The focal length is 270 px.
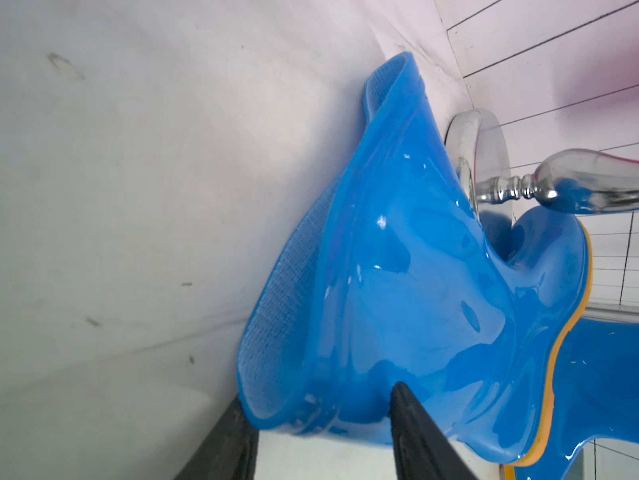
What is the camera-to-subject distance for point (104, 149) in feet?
0.212

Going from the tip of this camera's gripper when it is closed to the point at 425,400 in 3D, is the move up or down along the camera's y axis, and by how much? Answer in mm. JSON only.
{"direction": "down", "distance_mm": 21}

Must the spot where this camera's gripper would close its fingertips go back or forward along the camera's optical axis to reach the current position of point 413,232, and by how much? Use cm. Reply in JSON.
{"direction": "forward", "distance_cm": 4.1}

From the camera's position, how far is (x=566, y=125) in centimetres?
31.6

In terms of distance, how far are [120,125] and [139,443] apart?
0.079 metres

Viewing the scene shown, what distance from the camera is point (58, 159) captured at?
59 millimetres

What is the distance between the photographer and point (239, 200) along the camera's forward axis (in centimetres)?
9.1

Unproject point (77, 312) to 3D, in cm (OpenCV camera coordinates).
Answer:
(-5.7, 1.6, 6.1)

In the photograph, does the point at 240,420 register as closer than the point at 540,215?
Yes

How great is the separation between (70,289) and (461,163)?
25.1 cm

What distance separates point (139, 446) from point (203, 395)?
0.019m

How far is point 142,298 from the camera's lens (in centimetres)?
7.1

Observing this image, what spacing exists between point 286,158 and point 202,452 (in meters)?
0.090

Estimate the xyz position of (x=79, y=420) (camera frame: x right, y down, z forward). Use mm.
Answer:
(-57, 40, 61)

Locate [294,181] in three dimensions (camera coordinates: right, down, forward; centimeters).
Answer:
(-1.0, -2.2, 10.8)

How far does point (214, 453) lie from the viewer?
0.213 feet

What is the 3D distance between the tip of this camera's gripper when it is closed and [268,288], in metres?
0.037

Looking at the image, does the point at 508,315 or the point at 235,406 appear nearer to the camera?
the point at 235,406

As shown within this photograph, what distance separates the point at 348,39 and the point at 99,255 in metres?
0.139

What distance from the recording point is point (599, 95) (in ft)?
0.919

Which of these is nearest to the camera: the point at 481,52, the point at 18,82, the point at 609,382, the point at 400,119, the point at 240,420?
the point at 18,82

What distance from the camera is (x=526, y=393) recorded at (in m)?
0.211

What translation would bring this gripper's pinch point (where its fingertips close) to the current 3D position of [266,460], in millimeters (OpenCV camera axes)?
(-16, 27, 5)

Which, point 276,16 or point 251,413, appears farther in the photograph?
point 276,16

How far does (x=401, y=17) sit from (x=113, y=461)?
0.251 metres

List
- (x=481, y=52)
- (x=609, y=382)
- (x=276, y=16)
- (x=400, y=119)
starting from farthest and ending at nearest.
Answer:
(x=609, y=382) > (x=481, y=52) > (x=400, y=119) > (x=276, y=16)

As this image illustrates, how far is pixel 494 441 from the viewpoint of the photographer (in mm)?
192
